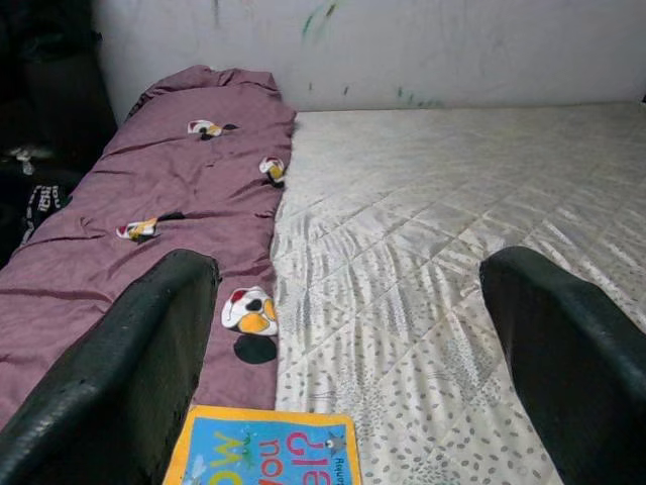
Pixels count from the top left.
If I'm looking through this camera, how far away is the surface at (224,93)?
119.3 centimeters
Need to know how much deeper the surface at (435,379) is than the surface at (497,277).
38.2 centimeters
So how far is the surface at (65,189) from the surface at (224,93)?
49.5 centimeters
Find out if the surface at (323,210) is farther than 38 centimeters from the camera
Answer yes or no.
yes
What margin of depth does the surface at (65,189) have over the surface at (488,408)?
59.4 centimeters
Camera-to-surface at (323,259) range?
67.3 centimeters
